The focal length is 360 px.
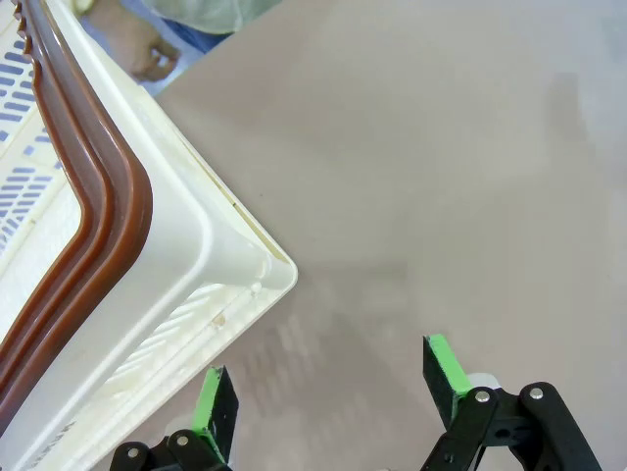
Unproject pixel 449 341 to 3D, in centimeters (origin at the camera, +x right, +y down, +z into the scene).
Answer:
(10.3, 7.3, 24.1)

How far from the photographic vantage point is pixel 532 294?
0.802ft

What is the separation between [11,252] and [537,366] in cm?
51.7

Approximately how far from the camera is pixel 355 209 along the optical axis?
0.865ft

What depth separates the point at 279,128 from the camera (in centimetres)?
27.9

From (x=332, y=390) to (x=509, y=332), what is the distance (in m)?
0.144

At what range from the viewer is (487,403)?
0.289ft

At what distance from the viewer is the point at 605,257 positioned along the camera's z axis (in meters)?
0.245

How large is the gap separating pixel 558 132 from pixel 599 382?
9.24 inches

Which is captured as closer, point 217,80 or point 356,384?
point 356,384

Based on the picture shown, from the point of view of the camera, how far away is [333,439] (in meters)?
0.233

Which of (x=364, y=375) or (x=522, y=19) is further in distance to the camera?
(x=522, y=19)

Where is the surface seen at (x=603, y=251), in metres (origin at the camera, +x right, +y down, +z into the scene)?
(0.270, 0.008, 0.246)

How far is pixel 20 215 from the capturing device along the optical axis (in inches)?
11.17

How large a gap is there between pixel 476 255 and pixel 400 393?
11.9 cm

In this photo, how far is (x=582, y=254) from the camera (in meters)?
0.247
